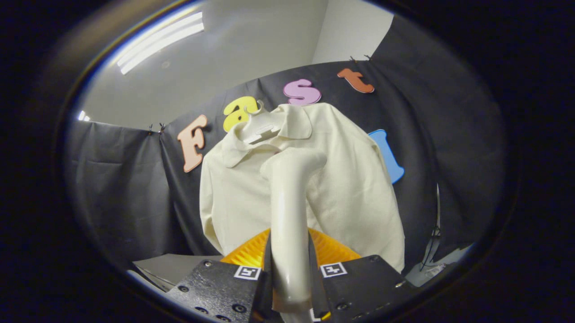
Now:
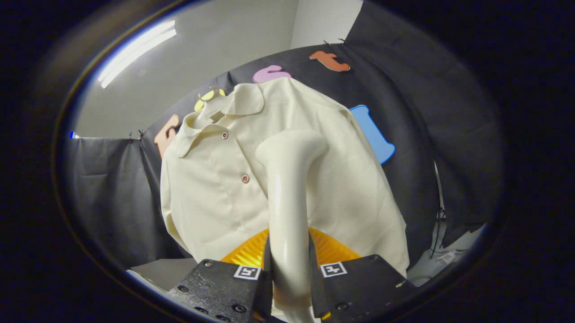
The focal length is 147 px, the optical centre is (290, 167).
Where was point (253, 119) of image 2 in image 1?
[302, 144]
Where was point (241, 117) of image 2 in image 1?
[291, 140]
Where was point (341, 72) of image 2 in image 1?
[366, 94]
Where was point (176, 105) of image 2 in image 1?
[203, 104]
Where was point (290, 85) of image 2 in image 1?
[332, 114]
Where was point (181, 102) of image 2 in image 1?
[208, 102]
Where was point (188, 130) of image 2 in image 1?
[240, 143]
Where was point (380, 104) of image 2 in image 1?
[397, 129]
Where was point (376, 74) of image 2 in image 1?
[397, 99]
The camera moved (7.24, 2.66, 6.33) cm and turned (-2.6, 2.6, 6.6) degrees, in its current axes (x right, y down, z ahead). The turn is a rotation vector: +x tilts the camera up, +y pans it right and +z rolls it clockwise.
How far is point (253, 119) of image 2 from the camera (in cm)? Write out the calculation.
Same point in image 1: (302, 144)
Lens distortion: too large to triangulate
Depth ≈ 25.2 cm
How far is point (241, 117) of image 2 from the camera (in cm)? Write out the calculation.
Same point in image 1: (291, 140)
Lens distortion: too large to triangulate
Depth ≈ 25.2 cm
